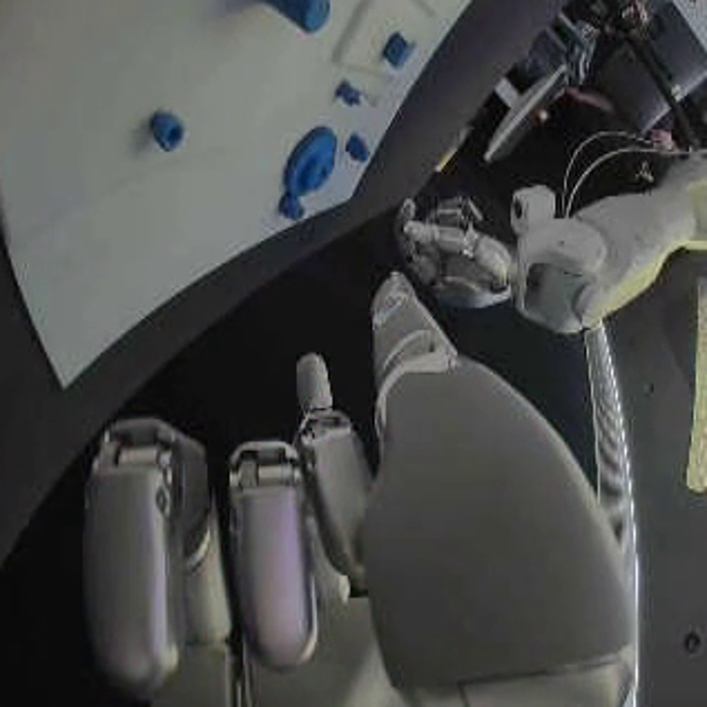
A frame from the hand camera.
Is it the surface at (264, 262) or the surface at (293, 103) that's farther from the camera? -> The surface at (264, 262).
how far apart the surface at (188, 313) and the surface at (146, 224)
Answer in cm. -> 13.8 cm.
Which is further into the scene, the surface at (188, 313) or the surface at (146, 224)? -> The surface at (188, 313).
